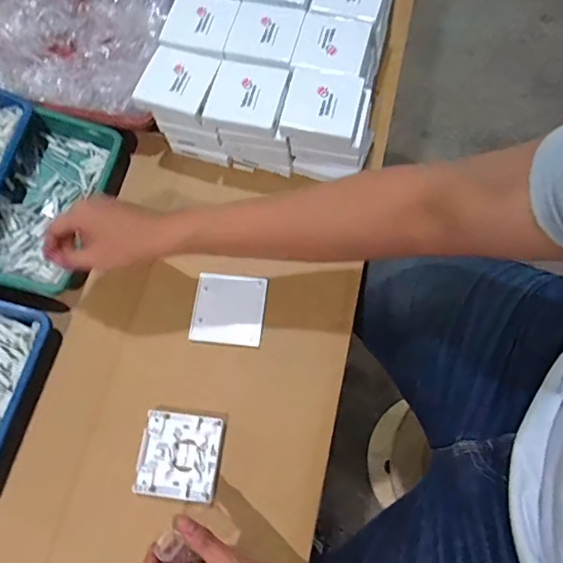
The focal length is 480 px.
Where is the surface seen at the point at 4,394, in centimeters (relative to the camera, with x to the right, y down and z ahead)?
(-31.9, 13.0, 54.9)

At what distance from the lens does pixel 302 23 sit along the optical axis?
59.8 cm

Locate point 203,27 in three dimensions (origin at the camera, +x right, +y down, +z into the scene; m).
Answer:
(-0.097, -0.319, 0.599)

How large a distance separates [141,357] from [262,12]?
1.494 ft

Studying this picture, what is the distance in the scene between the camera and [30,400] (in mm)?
557

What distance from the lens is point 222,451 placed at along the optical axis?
0.529 meters

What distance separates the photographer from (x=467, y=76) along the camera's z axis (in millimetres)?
1564

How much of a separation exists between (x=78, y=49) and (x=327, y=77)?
409 mm

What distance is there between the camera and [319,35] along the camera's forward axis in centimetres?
58.6

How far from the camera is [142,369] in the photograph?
0.573 metres

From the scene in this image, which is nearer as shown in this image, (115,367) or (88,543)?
(88,543)

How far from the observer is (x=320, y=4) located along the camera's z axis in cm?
60.6

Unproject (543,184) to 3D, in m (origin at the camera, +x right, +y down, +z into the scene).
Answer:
(0.168, -0.062, 0.305)

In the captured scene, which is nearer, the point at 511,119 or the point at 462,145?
the point at 462,145

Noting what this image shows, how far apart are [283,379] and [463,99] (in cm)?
142.3

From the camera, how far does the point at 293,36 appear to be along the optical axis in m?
0.589

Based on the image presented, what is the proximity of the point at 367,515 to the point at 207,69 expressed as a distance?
3.375ft

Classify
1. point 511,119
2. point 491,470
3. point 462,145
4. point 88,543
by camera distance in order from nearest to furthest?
point 491,470 → point 88,543 → point 462,145 → point 511,119

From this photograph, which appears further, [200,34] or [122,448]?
[200,34]

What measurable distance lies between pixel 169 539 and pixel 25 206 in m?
0.439

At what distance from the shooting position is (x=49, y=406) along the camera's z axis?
55.8 cm

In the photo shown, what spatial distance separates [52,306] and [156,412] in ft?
0.614

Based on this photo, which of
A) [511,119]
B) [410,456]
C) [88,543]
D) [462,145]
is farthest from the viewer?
[511,119]
